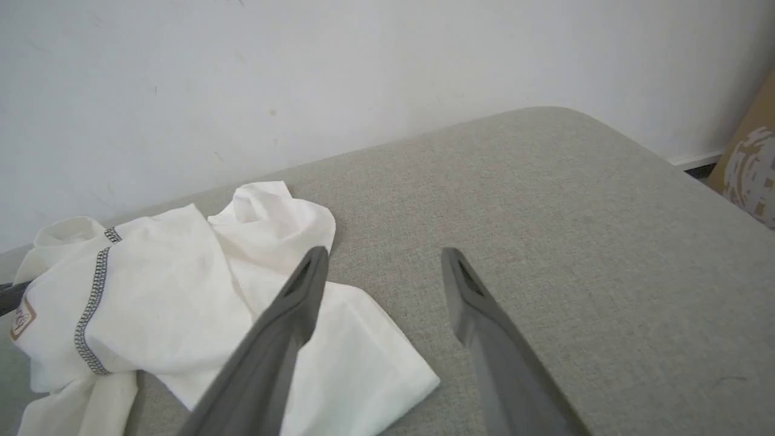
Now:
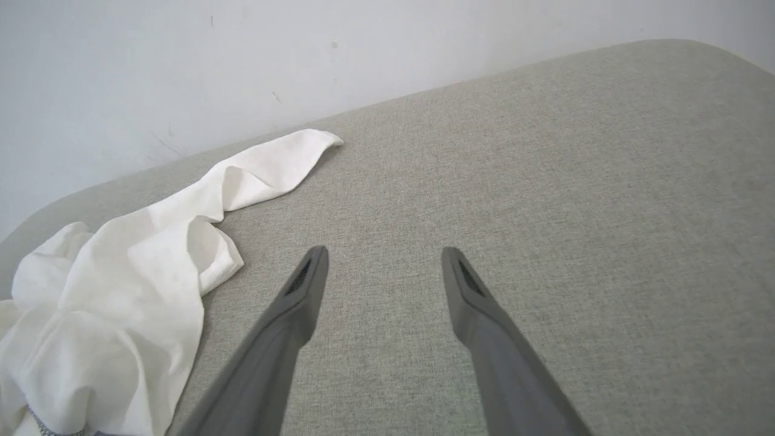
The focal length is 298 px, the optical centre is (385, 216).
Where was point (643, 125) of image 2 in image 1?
[512, 177]
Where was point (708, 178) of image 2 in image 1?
[555, 217]
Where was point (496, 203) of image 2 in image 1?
[397, 245]
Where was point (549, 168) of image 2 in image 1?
[439, 215]
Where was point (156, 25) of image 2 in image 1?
[100, 93]
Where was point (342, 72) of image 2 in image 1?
[281, 134]
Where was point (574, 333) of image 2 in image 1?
[448, 347]
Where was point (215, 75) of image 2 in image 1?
[158, 137]
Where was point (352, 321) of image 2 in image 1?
hidden
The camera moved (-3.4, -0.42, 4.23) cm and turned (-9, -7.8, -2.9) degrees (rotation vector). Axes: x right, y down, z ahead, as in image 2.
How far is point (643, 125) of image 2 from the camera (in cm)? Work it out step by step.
Same point in image 1: (512, 177)
Lens distortion: too large to triangulate
Depth ≈ 22.9 cm
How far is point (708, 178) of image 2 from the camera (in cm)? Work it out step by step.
Same point in image 1: (555, 217)
Lens distortion: too large to triangulate
Depth ≈ 18.5 cm
